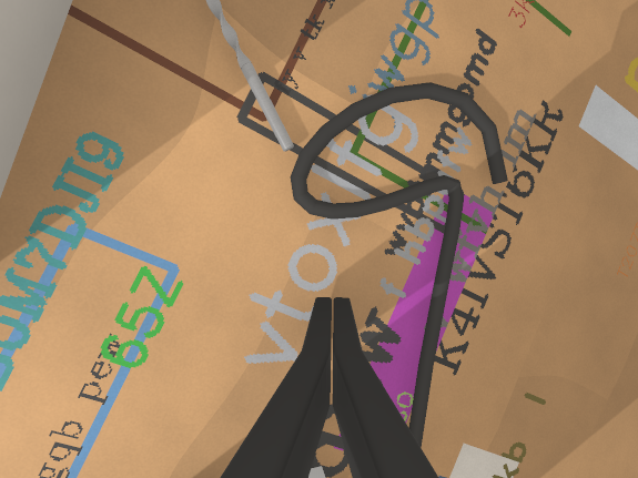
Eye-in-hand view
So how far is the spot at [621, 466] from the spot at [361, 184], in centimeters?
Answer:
18.4 centimeters
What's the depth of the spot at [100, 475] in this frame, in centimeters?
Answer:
10.2 centimeters
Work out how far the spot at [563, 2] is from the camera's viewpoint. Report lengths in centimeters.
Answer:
13.2 centimeters
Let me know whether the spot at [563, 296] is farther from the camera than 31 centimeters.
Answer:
no
